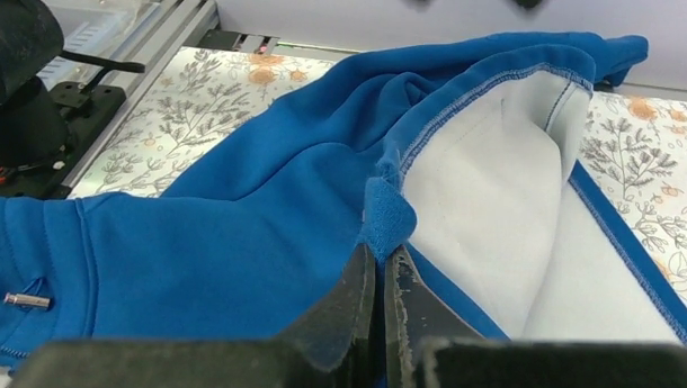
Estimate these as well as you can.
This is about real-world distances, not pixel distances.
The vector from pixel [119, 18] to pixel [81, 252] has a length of 39.2 cm.
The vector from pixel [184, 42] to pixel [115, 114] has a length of 14.3 cm.
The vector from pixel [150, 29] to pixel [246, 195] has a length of 33.4 cm.
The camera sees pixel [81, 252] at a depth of 32.6 cm.
